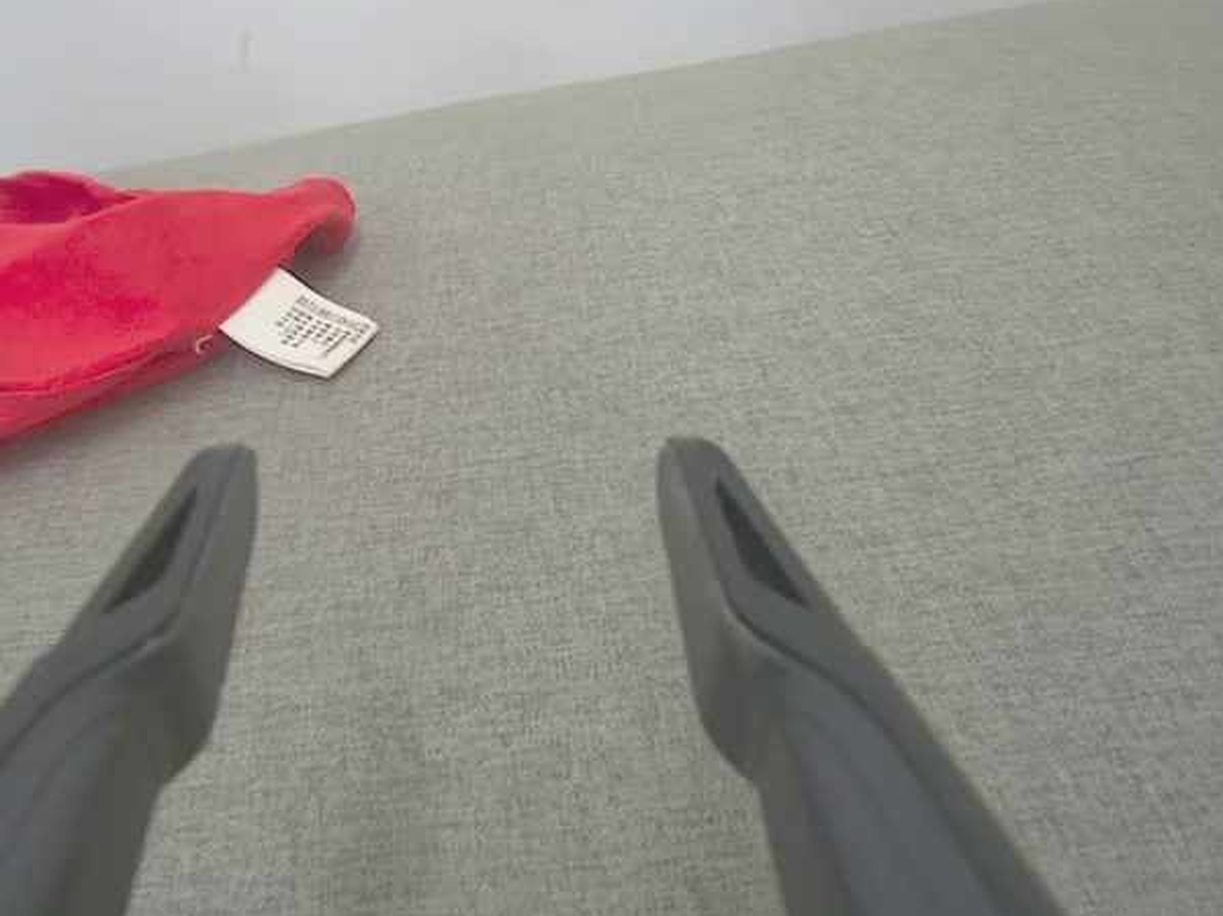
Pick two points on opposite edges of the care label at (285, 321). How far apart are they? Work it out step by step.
Physical size ≈ 3.2 cm
Opposite edges: (248, 300), (351, 359)
Apparent size = √((351 - 248)² + (359 - 300)²) = 119 px
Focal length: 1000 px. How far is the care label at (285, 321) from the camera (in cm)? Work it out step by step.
Distance from the camera = focal length × physical size / apparent size = 1000 × 3.2 / 119 = 26.9 cm
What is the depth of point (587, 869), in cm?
15.1
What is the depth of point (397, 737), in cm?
17.1
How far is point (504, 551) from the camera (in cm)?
19.7
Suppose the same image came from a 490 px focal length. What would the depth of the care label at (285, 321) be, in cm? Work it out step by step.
Distance from the camera = focal length × physical size / apparent size = 490 × 3.2 / 119 = 13.2 cm
